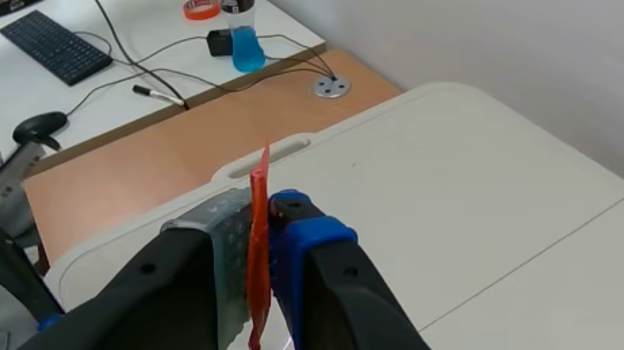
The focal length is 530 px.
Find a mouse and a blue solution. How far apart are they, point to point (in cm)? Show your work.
Mouse: pixel (42, 126), depth ≈ 102.4 cm
Blue solution: pixel (249, 58), depth ≈ 112.6 cm
Offset across the image ≈ 42.2 cm
Depth offset = 112.6 − 102.4 = 10.2 cm
Distance = √(offset across the image² + depth offset²) = √(42.2² + 10.2²) = 43.4 cm
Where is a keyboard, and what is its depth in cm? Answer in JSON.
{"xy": [52, 45], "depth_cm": 126.8}
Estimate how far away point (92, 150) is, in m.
1.02
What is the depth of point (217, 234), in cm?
10.6
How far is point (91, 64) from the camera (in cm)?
118.3
